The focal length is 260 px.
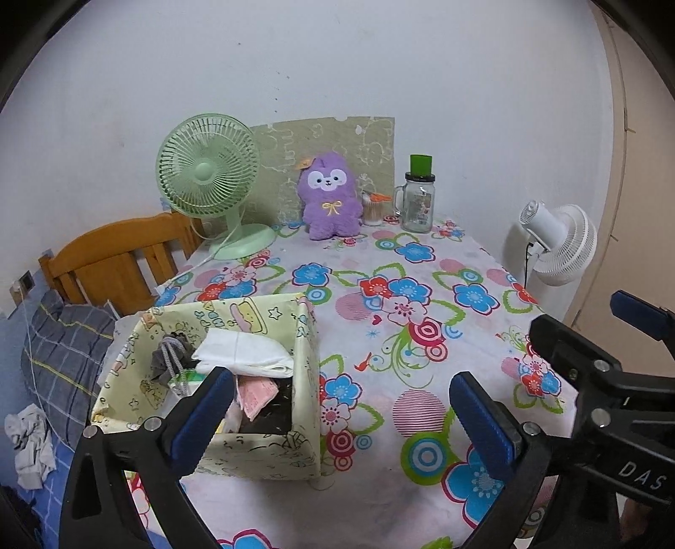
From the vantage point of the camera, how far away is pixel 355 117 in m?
0.56

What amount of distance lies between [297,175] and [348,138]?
0.17 meters

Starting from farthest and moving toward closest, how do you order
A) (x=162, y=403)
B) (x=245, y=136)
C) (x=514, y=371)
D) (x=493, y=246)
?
1. (x=493, y=246)
2. (x=245, y=136)
3. (x=514, y=371)
4. (x=162, y=403)

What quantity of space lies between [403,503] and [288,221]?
69.9 centimetres

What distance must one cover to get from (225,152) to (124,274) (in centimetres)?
65.7

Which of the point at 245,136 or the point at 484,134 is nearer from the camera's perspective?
the point at 245,136

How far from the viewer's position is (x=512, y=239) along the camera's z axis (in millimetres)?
796

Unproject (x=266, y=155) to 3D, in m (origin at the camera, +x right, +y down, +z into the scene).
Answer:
(-0.193, -0.368, 0.595)

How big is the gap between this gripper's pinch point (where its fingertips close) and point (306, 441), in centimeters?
6.2

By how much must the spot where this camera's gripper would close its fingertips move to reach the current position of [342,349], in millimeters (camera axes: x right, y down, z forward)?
(4, 33, 193)

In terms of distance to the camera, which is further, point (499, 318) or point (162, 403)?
point (499, 318)

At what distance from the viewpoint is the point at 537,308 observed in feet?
1.16

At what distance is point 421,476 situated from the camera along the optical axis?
18.6 cm

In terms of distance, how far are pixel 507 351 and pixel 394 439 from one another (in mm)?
199

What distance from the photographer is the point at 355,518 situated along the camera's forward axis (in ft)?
0.52

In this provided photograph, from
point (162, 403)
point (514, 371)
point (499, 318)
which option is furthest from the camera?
point (499, 318)

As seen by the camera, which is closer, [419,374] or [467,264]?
[419,374]

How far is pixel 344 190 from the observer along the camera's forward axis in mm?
572

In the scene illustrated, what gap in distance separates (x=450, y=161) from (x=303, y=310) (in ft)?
2.20

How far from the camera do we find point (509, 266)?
0.86 m

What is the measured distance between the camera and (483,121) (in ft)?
1.83

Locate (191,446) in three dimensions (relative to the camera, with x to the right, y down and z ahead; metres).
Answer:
(-0.049, 0.050, 0.065)

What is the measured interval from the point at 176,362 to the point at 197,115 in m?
0.43

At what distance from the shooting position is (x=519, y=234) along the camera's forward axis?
0.78 metres

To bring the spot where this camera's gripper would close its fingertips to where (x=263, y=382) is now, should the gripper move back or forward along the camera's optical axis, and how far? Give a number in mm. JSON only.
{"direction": "forward", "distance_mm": 88}

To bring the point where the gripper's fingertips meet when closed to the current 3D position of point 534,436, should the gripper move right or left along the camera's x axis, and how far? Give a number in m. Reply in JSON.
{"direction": "right", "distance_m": 0.062}

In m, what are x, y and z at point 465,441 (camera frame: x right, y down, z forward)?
(0.125, 0.146, 0.207)
